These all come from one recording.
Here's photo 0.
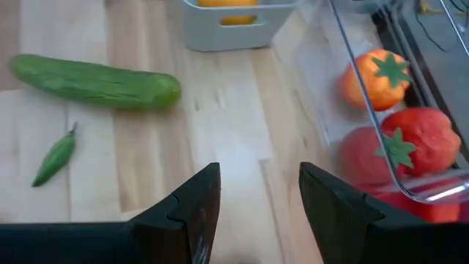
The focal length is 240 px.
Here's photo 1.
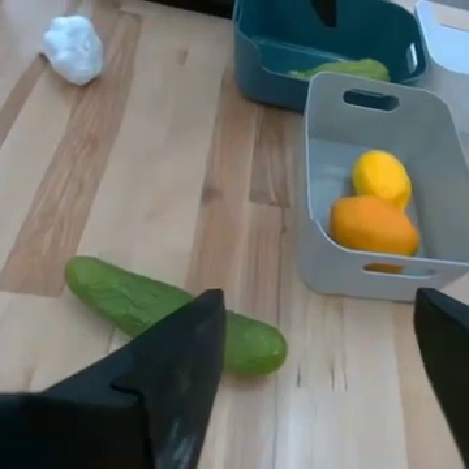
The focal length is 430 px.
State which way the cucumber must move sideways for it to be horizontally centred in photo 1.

right

